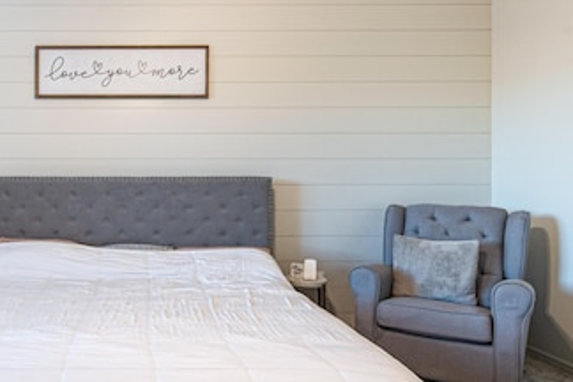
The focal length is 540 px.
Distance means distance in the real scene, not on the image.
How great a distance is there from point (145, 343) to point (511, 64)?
3476 millimetres

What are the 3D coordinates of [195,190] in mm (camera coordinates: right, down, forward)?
(-657, -6, 3803)

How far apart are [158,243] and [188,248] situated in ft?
0.73

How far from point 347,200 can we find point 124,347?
8.58 ft

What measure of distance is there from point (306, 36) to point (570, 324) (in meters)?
2.58

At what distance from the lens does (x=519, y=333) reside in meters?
3.18

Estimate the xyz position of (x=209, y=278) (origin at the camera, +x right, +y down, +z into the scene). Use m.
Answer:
(-0.47, 0.53, 3.23)

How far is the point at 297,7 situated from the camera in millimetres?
4129

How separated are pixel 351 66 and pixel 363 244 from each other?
1.34m

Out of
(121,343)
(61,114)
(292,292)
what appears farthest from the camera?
(61,114)

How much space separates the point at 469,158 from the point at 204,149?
201 cm

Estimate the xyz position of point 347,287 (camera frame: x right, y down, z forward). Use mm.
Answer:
(429, 731, 4278)

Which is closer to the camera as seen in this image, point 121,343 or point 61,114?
point 121,343

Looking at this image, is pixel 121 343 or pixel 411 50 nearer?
pixel 121 343

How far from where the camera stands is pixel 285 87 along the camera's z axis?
412cm

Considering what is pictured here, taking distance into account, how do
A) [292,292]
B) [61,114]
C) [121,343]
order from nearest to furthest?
[121,343], [292,292], [61,114]

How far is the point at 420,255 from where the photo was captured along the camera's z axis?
368cm

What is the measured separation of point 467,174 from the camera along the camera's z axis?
175 inches

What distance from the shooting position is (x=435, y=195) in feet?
14.4

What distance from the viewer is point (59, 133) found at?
147 inches

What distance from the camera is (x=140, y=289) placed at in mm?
2924

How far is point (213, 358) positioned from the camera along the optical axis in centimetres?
184
